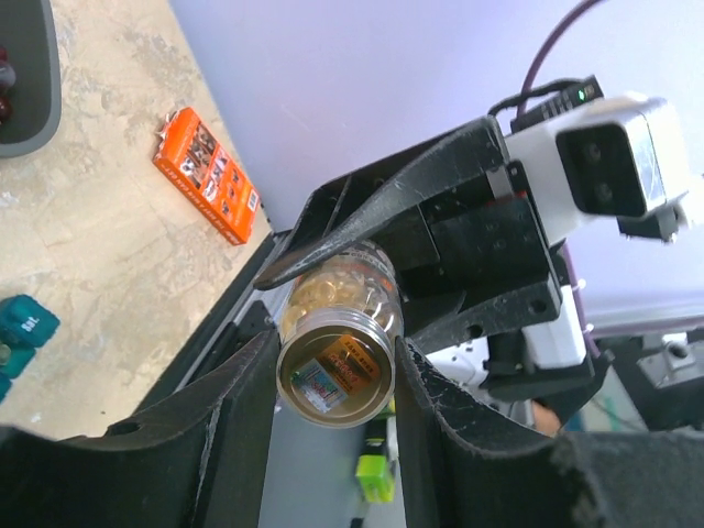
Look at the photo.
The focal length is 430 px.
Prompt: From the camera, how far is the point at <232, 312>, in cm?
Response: 61.5 centimeters

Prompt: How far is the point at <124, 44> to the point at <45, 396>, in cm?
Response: 40.0 centimeters

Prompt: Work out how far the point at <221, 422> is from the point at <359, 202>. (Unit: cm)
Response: 16.1 centimeters

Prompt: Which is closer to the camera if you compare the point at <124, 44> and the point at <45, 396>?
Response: the point at <45, 396>

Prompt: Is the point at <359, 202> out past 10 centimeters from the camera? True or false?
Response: true

